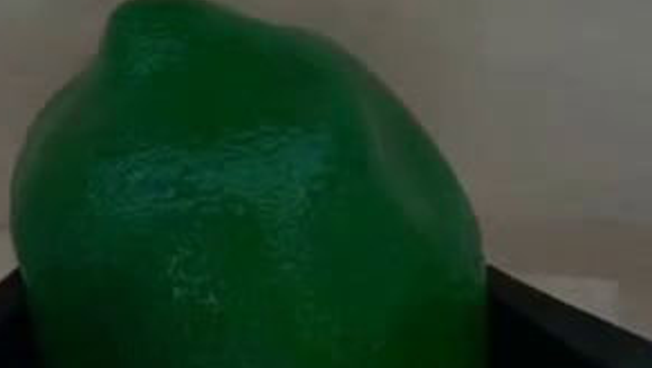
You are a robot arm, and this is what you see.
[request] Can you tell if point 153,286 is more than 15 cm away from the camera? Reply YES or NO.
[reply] NO
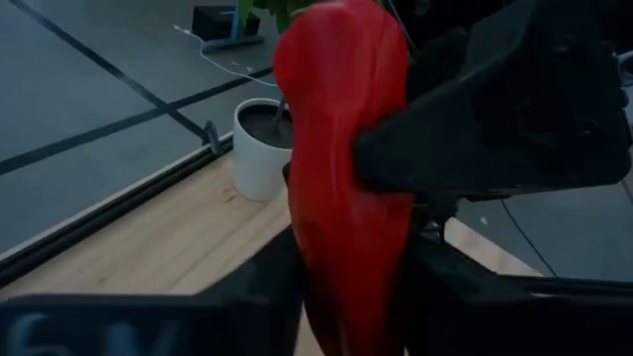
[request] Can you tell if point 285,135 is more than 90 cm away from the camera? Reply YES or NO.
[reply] NO
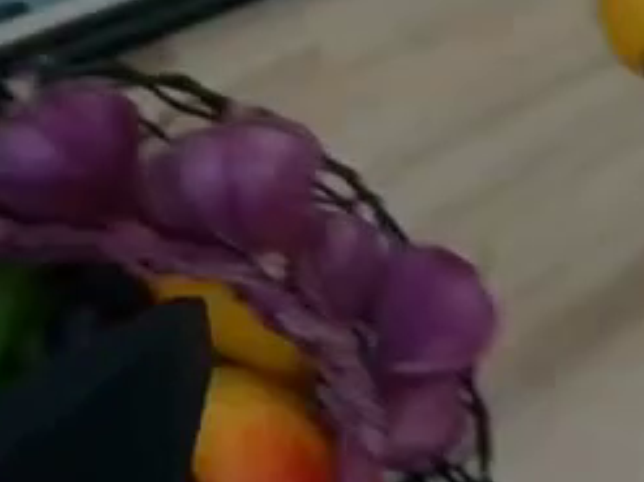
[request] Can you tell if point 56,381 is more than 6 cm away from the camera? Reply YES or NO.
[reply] YES
